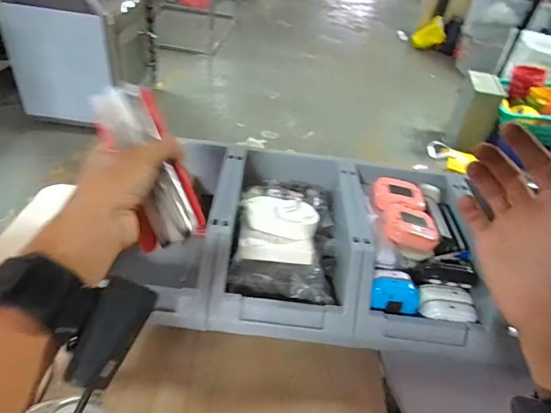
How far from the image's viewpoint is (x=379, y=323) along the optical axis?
42.6cm

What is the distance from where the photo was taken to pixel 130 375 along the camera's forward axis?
40.2cm

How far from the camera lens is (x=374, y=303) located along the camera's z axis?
17.34 inches

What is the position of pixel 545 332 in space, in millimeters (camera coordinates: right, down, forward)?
(182, 86, 273)

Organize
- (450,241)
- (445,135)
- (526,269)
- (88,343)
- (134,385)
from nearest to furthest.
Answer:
(88,343) → (526,269) → (134,385) → (450,241) → (445,135)

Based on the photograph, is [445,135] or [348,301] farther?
[445,135]

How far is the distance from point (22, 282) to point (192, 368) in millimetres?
228

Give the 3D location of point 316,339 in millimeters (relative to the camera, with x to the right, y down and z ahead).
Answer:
(43, 141, 423)

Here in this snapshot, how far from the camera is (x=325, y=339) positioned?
0.423 m

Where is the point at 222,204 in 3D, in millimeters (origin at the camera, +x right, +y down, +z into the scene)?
(-60, -3, 450)

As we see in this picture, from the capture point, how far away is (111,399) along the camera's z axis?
0.381 meters

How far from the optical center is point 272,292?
0.446 meters

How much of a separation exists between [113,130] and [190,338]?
0.237 m

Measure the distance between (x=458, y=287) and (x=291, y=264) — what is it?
0.186 meters

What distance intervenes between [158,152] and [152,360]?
0.226 metres

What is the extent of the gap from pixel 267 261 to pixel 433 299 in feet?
0.630

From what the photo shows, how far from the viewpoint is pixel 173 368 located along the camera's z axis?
16.35 inches

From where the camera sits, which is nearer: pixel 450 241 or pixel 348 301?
pixel 348 301

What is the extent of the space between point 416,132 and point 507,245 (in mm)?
2459

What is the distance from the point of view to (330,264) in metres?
0.503

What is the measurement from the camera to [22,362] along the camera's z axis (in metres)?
0.231

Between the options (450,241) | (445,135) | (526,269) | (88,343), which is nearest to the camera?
(88,343)

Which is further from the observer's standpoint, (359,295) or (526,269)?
(359,295)
